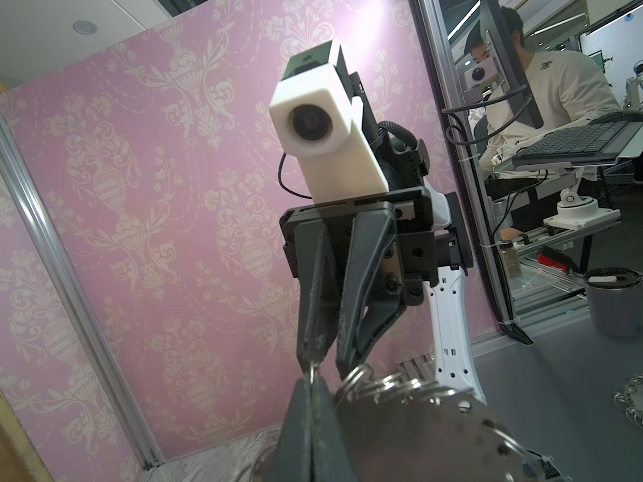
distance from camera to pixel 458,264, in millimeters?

Around 456 mm

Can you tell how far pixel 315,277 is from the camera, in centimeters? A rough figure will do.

Around 14 cm

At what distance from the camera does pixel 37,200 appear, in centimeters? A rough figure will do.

Around 63 cm

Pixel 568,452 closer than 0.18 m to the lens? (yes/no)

No

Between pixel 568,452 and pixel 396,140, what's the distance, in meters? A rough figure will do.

Around 0.52 m

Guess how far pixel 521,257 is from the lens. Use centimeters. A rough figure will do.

Around 101 cm

